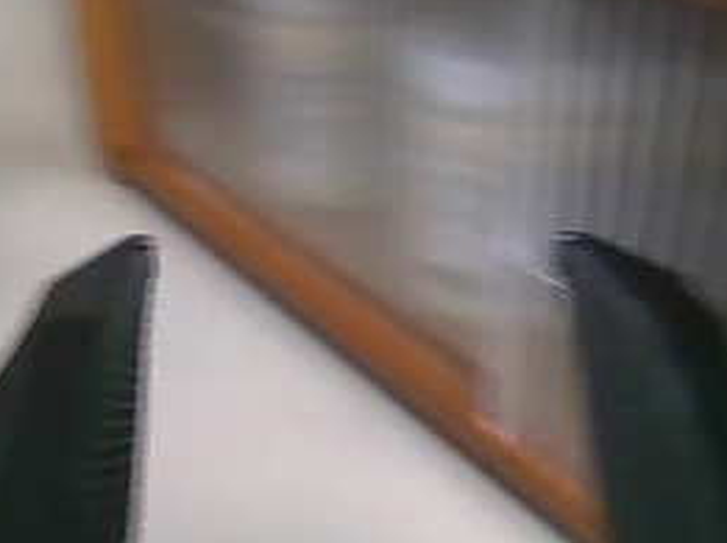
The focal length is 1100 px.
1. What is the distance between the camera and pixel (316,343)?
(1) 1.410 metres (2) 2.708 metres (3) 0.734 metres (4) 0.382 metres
(4)
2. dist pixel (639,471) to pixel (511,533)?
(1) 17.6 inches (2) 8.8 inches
(2)
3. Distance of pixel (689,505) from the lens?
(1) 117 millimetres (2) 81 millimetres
(2)
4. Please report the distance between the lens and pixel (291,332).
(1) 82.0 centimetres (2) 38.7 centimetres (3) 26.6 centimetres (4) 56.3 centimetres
(2)
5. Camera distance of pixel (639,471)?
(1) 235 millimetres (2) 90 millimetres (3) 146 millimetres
(2)
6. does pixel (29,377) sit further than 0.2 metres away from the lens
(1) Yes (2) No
(2)
